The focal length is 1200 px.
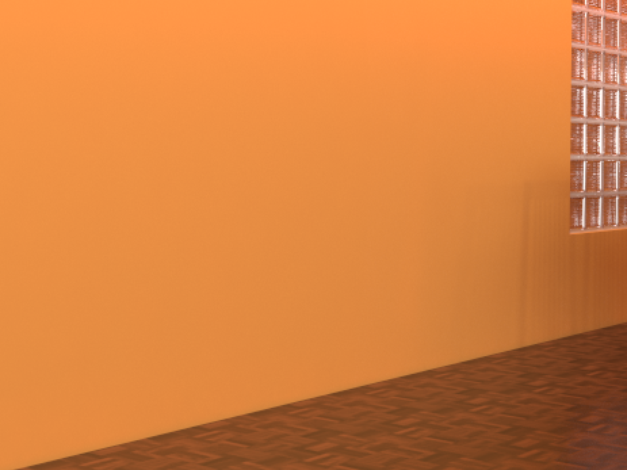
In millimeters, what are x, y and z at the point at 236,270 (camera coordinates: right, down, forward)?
(-242, 109, 3809)

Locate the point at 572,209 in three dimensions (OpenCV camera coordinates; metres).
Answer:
(1.21, -0.12, 5.60)

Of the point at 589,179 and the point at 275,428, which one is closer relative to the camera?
the point at 275,428

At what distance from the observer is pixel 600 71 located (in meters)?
5.77

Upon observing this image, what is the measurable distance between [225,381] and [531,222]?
78.2 inches

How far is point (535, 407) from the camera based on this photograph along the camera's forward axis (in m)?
4.02

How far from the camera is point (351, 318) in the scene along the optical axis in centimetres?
429

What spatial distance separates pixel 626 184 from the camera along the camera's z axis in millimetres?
6056

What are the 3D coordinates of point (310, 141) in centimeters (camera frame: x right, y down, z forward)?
(-1, -32, 406)

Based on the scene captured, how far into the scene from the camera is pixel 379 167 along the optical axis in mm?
4377

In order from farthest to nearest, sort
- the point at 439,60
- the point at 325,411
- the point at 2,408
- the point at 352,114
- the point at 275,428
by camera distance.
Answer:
1. the point at 439,60
2. the point at 352,114
3. the point at 325,411
4. the point at 275,428
5. the point at 2,408

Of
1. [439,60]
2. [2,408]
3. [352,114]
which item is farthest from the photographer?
[439,60]

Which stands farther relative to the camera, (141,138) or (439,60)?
(439,60)

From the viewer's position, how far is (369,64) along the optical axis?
4296 mm

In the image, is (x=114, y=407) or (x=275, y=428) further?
(x=275, y=428)

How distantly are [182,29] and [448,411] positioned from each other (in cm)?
150

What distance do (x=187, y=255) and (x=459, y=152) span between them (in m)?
1.55

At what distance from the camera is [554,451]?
342cm

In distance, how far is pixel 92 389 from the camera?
3384mm

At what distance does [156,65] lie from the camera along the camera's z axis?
11.5ft

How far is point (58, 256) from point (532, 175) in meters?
2.61

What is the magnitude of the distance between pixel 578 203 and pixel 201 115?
8.42 ft

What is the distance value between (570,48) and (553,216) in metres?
0.79
